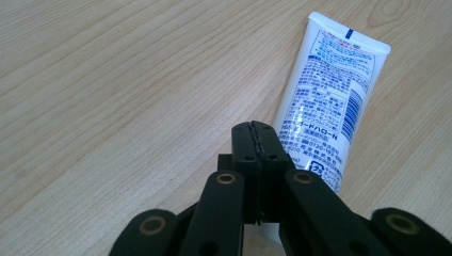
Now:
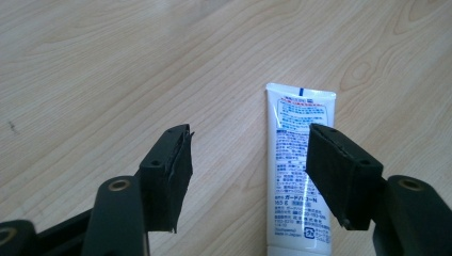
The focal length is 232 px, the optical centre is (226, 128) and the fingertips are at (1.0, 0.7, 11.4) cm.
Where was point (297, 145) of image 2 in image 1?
[330, 76]
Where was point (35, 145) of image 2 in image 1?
out of view
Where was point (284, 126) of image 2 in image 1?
[319, 54]
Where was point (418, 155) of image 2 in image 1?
out of view
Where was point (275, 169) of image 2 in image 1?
[294, 91]
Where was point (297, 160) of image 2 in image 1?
[326, 90]
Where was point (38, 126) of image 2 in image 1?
out of view
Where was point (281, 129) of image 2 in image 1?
[315, 55]
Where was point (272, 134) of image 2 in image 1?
[302, 56]
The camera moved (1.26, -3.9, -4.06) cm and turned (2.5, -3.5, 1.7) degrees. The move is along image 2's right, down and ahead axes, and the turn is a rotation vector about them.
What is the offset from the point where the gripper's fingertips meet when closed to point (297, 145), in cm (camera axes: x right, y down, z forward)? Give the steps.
Same point in image 1: (330, 76)
Lens distortion: small
With the camera's turn undone = (330, 76) rotated by (-2.5, 3.5, -1.7) degrees = (345, 82)
Disparity in y = 82 - 145 = -63 px
Pixels from centre = 82 - 128 = -46 px
Depth = (focal length * move down - pixels from centre * move ahead) / disparity = (232 * (-3.9) - (-46) * (-4.06)) / (-63) = (-904.8 - 186.76) / (-63) = -1091.56 / (-63) = 17.3 cm
Right of the camera = (x - centre x) * depth / focal length = (297 - 226) * 17.3 / 232 = 5.3 cm
Down from the camera = (y - centre y) * depth / focal length = (145 - 128) * 17.3 / 232 = 1.3 cm
From the fingertips = (right, down, depth) - fingertips = (5.3, 1.3, 17.3) - (1.0, 0.7, 11.4) = (4.3, 0.6, 5.9) cm
Would closing now pinch that exact spot? no
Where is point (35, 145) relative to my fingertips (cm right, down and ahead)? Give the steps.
Same point in image 1: out of view, so can't triangulate
Estimated depth ~ 19.0 cm
Right of the camera ~ -15.8 cm
Down from the camera ~ 1.4 cm
From the fingertips = (right, down, depth) - fingertips = (-15.8, 1.4, 19.0) - (1.0, 0.7, 11.4) = (-16.8, 0.7, 7.6) cm
Would closing now pinch that exact spot? no
